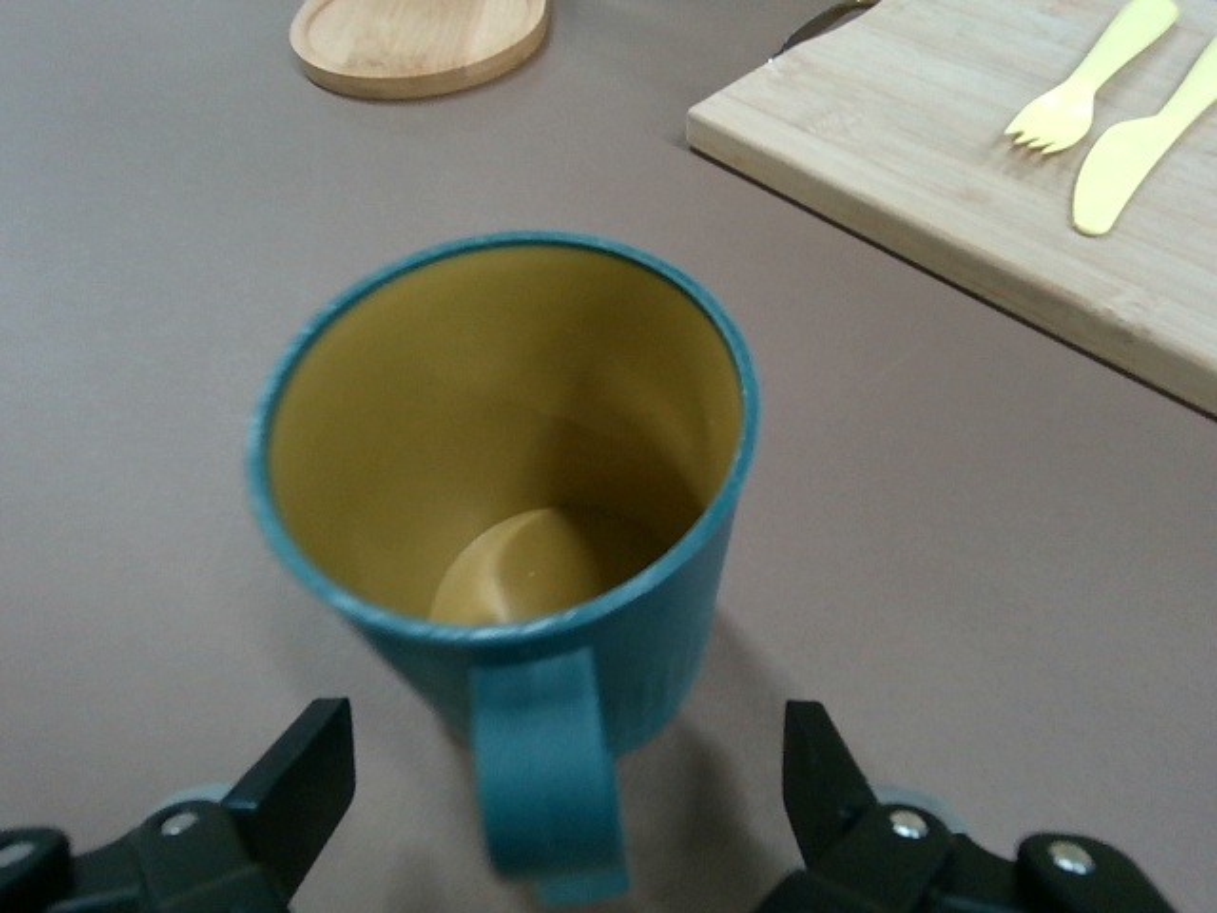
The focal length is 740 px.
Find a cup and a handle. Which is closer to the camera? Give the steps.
Cup: pixel (501, 442), depth ≈ 18.6 cm
Handle: pixel (546, 784), depth ≈ 10.2 cm
Comparison: 10.2 < 18.6
Closer to the camera: handle
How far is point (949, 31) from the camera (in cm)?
34.7
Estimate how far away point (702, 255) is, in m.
0.286
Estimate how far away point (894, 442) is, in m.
0.230
